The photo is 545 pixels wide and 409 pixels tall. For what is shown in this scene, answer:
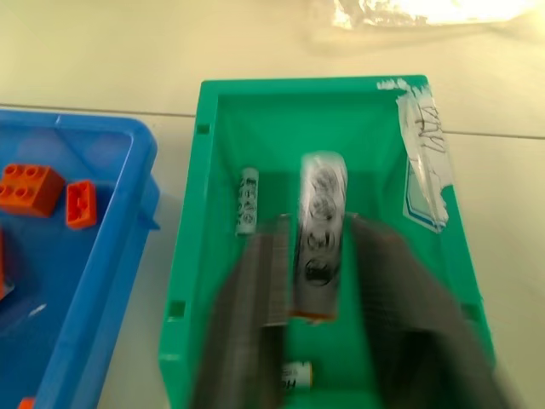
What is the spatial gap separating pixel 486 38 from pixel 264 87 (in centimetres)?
25.4

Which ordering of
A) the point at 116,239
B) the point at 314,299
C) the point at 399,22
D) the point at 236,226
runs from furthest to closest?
the point at 399,22
the point at 236,226
the point at 116,239
the point at 314,299

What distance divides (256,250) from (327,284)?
0.026 m

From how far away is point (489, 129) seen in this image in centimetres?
25.5

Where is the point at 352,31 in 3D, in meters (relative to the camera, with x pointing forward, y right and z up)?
(0.313, 0.080, 0.163)

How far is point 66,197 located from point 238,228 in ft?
0.402

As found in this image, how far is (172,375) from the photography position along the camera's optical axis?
0.405ft

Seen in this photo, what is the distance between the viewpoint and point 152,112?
0.275 metres

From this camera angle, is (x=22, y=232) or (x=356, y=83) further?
(x=22, y=232)

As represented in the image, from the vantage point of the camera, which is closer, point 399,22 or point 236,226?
point 236,226

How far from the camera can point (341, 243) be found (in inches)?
3.83

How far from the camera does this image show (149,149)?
18.7cm

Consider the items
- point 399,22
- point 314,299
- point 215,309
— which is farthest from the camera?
point 399,22

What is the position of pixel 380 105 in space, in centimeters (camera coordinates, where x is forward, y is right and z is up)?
(18.1, 6.1, 5.4)

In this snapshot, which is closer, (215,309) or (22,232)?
(215,309)

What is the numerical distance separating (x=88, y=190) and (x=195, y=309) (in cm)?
14.4

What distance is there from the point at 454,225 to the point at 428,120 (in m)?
0.056

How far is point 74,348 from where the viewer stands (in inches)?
5.30

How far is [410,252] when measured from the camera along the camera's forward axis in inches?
3.06

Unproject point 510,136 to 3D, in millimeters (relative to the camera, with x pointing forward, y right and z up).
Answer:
(251, 184, 51)

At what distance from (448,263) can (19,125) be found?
23.4cm

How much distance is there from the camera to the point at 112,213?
0.166 metres

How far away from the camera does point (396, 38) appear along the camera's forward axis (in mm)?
307
